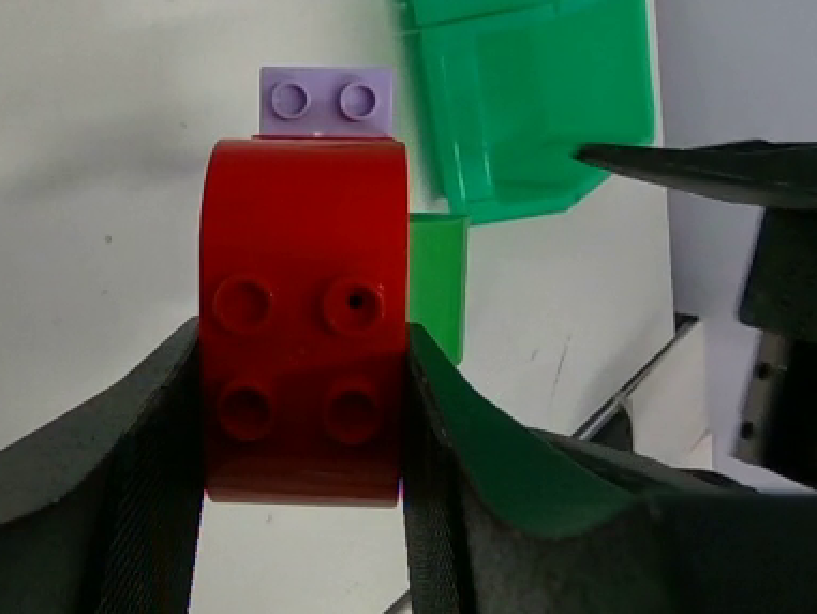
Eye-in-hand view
- Using the red brick at (303, 359) as the anchor, which vertical direction in the image is the small purple brick at (331, 99)? Answer up or down.
- up
- Measured from the camera, is the small purple brick at (331, 99) closer or farther than the red brick at (303, 359)?
- farther
- Quick one: the red brick at (303, 359) narrower than 7 cm? Reply YES or NO.
- YES
